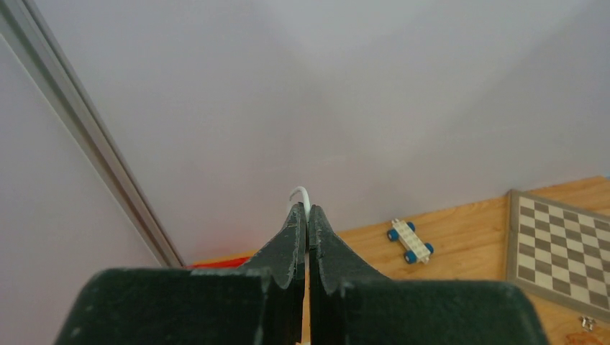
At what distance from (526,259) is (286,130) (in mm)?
573

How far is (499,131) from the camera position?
2.070ft

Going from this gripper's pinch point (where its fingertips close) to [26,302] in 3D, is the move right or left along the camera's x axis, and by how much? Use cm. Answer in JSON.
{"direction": "left", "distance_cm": 26.0}

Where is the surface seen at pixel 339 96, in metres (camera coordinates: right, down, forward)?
(0.045, -0.123, 0.486)

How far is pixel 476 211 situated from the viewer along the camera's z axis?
30.37 inches

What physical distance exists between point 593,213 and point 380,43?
0.70 m

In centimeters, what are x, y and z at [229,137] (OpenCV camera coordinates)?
(-12.8, -6.0, 48.9)

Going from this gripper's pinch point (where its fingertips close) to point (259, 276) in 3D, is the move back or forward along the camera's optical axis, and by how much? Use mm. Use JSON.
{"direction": "back", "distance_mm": 115}

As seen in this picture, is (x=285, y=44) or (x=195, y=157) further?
(x=195, y=157)

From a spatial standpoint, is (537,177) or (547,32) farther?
(537,177)

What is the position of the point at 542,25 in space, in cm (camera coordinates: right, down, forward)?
(36.7, -23.7, 48.6)

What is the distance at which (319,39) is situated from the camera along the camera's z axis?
419 mm

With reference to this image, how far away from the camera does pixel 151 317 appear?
31mm

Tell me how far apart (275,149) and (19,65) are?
0.33 m

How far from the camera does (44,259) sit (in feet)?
1.03

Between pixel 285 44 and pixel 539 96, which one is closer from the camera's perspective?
pixel 285 44

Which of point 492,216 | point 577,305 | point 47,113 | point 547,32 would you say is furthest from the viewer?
point 492,216

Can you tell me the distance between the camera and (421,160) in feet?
2.08

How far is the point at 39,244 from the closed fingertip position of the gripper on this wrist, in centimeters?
32.1

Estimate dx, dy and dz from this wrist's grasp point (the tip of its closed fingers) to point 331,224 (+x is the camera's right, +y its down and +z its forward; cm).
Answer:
(5.0, 9.5, 56.1)

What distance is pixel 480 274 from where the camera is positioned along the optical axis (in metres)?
0.65

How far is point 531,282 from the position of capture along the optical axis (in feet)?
2.02

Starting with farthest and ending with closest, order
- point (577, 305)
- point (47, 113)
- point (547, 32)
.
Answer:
point (577, 305) > point (547, 32) > point (47, 113)

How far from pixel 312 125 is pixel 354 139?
88 mm

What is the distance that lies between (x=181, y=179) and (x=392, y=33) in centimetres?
40.1

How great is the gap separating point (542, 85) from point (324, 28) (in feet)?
1.45

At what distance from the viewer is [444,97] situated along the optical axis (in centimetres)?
53.6
